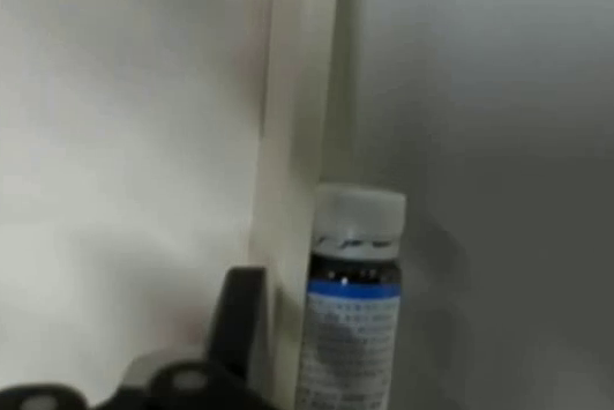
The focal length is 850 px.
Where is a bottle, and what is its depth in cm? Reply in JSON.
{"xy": [353, 326], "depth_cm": 17.8}
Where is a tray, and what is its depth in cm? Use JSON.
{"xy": [302, 54], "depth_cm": 17.0}
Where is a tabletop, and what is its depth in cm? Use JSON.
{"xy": [603, 20], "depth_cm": 20.8}
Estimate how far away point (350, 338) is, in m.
0.178
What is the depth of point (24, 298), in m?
0.178
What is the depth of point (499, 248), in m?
0.209
